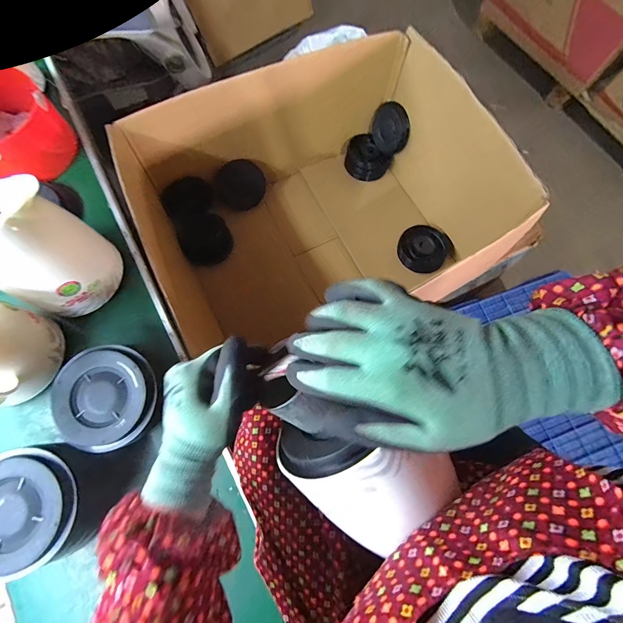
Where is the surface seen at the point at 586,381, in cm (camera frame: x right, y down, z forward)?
(16.0, 4.1, 18.9)

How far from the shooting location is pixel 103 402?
0.46 m

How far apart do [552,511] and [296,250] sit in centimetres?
89.0

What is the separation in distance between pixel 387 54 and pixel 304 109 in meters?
0.28

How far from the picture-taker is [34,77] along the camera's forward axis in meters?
0.68

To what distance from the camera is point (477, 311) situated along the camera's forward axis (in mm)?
1030

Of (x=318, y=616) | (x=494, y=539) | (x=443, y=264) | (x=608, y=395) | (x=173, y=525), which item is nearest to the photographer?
(x=608, y=395)

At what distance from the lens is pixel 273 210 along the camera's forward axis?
1.05m

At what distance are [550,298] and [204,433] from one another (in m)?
0.30

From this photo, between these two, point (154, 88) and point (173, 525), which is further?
point (154, 88)

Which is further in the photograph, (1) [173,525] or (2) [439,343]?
(1) [173,525]

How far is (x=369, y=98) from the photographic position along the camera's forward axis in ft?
3.48

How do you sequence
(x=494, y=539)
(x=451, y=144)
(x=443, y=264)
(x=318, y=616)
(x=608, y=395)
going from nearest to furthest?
(x=608, y=395), (x=494, y=539), (x=318, y=616), (x=451, y=144), (x=443, y=264)

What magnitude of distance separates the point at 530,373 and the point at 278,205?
38.39 inches

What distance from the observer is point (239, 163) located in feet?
3.21

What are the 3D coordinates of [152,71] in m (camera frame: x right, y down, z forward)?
(-0.545, -0.821, 1.108)

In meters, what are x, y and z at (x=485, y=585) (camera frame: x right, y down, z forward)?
(0.113, 0.177, 0.209)

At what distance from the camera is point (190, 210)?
37.33 inches

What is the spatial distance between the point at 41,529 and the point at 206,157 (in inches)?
34.56

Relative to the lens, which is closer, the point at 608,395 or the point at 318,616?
the point at 608,395

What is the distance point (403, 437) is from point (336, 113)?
1158mm

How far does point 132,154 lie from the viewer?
0.77 meters

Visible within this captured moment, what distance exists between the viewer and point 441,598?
0.21 meters
